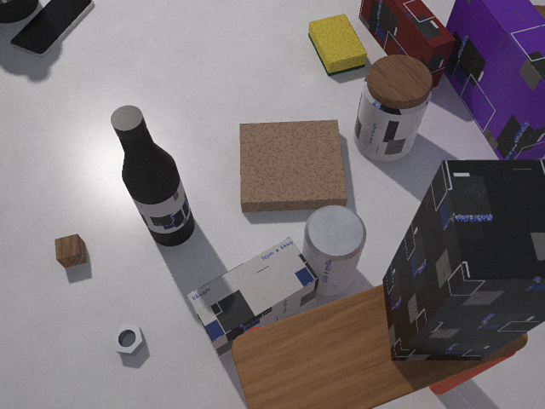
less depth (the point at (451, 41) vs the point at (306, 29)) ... the point at (451, 41)
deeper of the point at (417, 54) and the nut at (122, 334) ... the point at (417, 54)
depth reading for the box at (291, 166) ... 695 millimetres
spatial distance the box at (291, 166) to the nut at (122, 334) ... 303 millimetres
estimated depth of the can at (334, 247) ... 533 millimetres
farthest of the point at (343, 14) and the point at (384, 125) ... the point at (343, 14)
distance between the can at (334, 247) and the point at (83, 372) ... 327 millimetres
